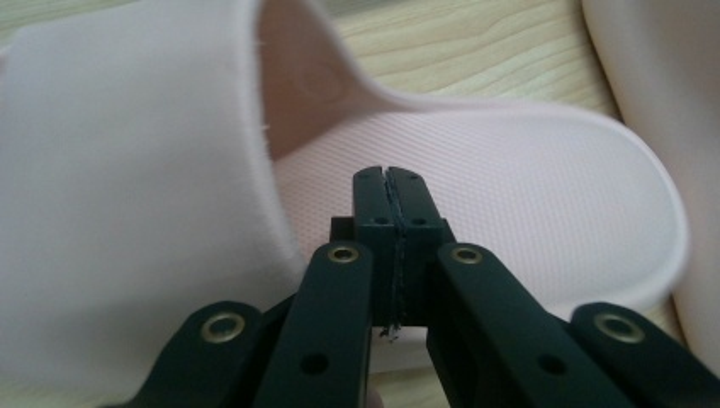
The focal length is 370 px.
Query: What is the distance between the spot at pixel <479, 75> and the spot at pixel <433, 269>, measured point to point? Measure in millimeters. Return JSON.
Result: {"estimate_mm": 129}
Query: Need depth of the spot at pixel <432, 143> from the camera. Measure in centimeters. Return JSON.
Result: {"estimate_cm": 15.0}
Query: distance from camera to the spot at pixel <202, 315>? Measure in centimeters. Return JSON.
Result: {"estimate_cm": 6.3}
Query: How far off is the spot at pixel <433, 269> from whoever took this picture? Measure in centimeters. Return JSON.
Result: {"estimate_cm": 7.8}
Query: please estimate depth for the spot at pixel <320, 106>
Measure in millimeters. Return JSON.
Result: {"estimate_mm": 148}
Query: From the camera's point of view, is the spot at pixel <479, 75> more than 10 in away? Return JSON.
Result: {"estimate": false}
